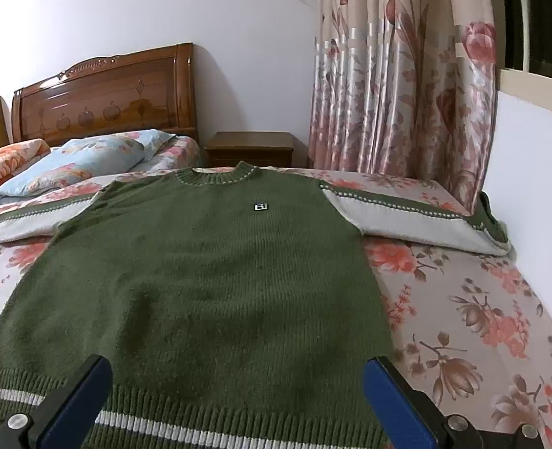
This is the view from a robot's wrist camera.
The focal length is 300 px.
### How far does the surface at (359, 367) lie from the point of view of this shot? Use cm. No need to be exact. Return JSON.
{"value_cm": 21}

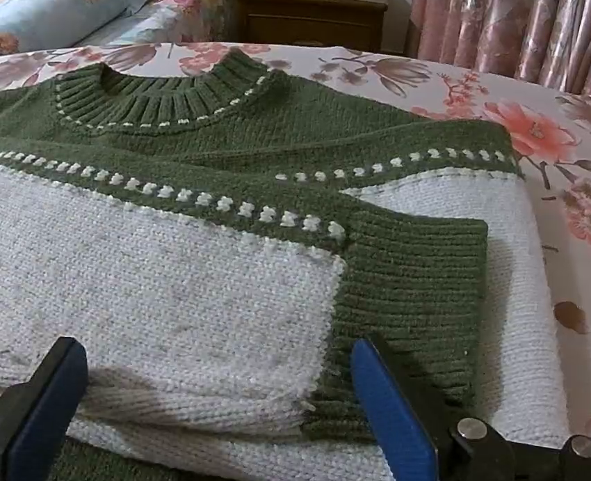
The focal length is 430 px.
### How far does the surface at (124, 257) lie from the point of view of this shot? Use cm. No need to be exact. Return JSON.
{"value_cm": 14}

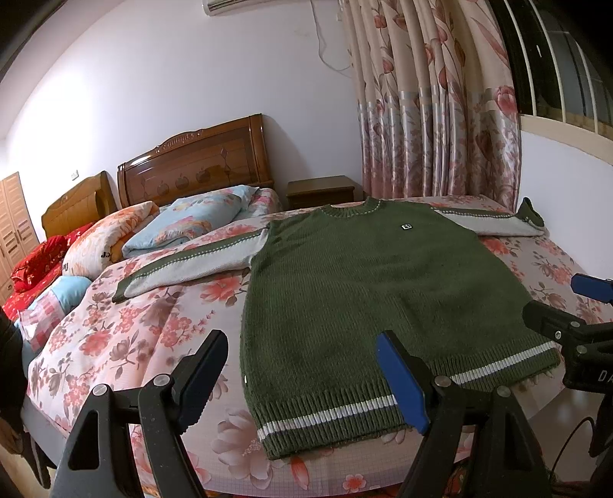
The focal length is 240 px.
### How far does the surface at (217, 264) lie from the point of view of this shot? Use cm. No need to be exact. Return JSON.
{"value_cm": 41}

